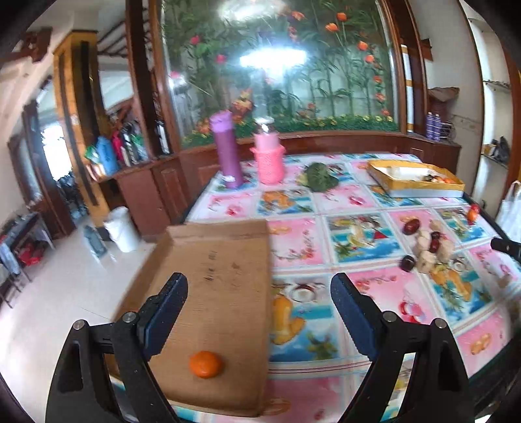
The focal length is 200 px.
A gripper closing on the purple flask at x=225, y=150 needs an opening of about 5.7 centimetres.
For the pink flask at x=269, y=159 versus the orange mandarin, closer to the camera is the orange mandarin.
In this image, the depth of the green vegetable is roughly 49.6 centimetres.
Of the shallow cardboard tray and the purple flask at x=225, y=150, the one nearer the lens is the shallow cardboard tray.
